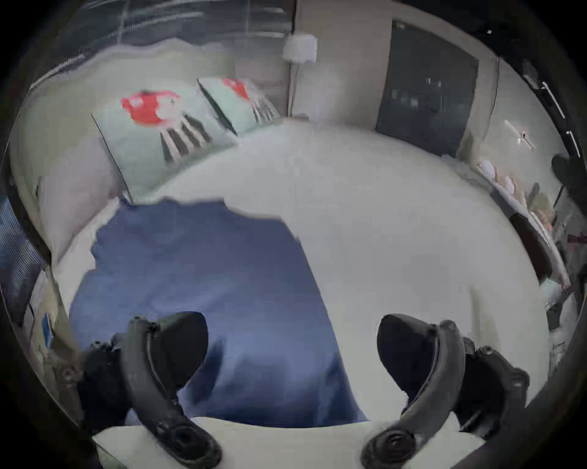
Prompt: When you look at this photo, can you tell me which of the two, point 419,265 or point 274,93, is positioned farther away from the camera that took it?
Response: point 274,93

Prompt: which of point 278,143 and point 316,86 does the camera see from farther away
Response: point 316,86

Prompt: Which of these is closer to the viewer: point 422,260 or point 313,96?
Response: point 422,260

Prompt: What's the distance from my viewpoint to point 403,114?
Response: approximately 1.79 meters

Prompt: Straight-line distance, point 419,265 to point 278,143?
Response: approximately 0.57 meters

